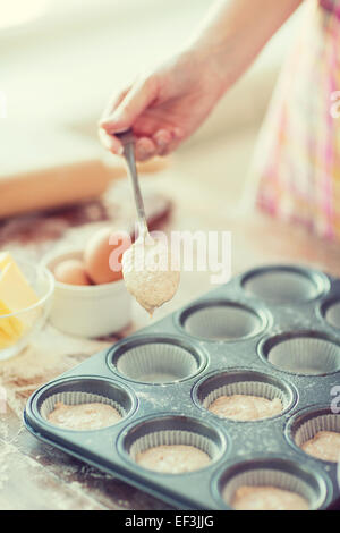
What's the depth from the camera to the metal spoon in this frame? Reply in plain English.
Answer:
Estimated at 96.0 centimeters.
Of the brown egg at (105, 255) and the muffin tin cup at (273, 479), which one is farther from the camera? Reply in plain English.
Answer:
The brown egg.
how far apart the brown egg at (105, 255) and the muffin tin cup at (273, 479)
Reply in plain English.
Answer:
Just about 27.7 centimeters.
